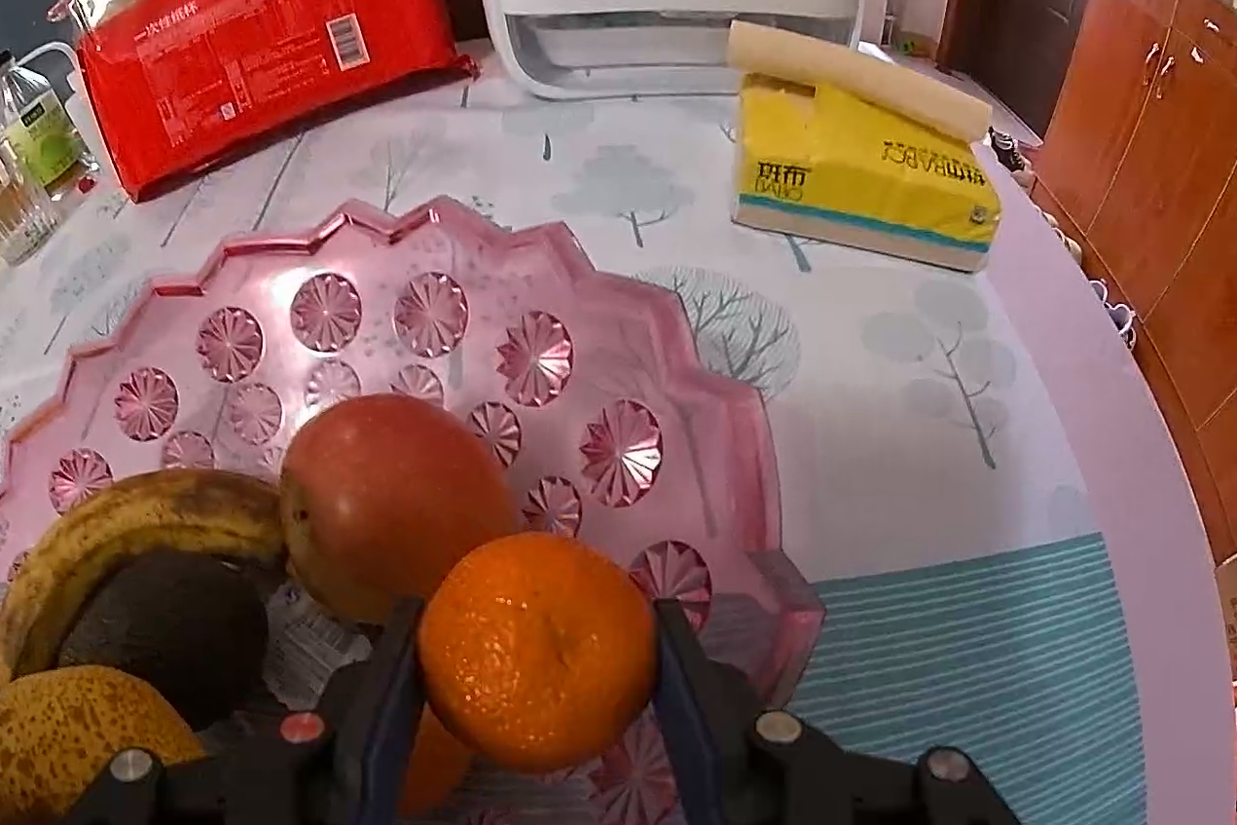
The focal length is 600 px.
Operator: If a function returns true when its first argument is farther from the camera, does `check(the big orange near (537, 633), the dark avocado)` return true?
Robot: no
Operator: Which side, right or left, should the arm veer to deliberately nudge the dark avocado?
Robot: left
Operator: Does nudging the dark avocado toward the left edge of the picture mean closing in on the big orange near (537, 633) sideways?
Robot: no
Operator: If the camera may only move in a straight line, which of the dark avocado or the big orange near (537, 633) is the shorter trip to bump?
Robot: the big orange
